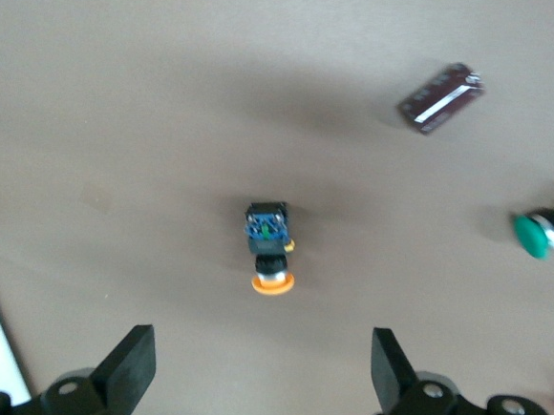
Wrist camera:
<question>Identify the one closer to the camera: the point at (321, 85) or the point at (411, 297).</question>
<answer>The point at (321, 85).</answer>
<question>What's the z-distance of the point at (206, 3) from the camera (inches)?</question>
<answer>11.1 inches.</answer>
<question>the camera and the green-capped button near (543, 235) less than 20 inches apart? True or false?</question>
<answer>True.</answer>
